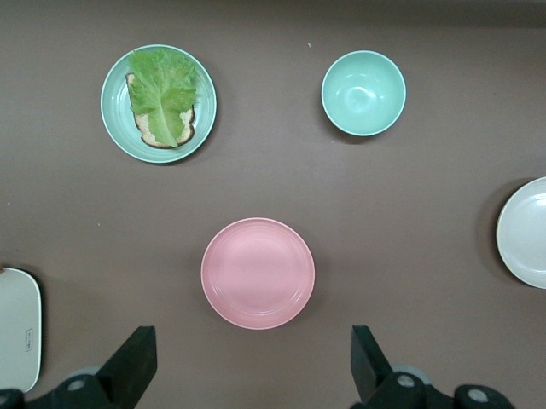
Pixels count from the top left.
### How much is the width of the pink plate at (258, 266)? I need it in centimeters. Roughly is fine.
Maybe 20 cm.

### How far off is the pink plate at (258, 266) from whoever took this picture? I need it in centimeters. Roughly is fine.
Roughly 59 cm.

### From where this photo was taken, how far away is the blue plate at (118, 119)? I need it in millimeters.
573 mm, roughly.

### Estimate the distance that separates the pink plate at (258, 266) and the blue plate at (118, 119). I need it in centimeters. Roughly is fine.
I'd say 36 cm.

